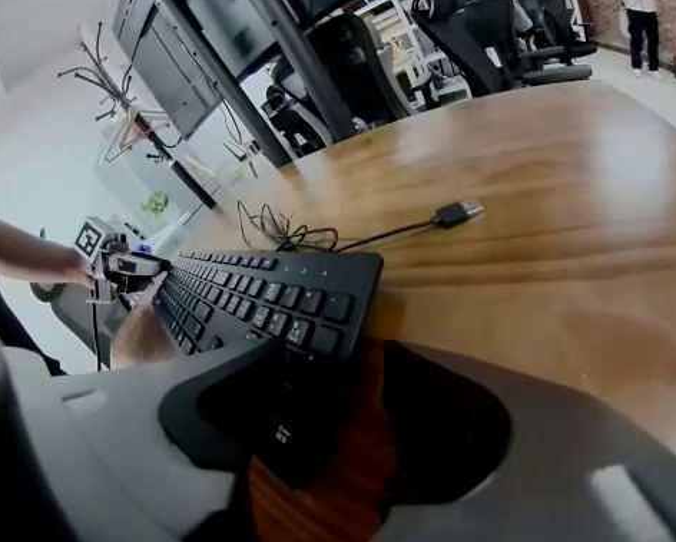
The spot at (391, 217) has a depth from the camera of 174 mm.
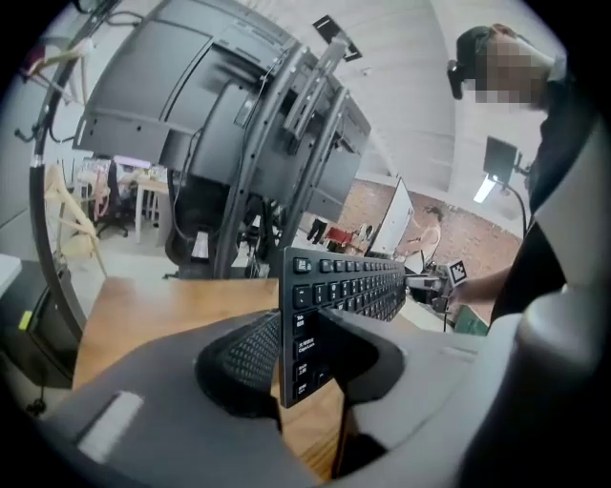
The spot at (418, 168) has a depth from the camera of 2577 mm.
